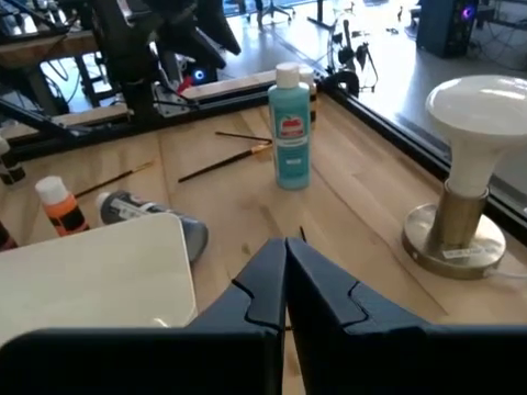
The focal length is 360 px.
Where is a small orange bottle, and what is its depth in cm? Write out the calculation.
Pixel: (59, 204)
Edge pixels: (46, 213), (74, 199)
Span in the image = √((74 - 46)² + (213 - 199)²) = 31 px
Actual span ≈ 3.3 cm
Distance = focal length × actual span / span in the image = 360 × 3.3 / 31 = 38.3 cm
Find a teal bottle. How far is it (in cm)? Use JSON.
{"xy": [289, 93], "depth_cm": 41.4}
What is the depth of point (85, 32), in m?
1.443
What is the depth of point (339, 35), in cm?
245.0
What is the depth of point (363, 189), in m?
0.476
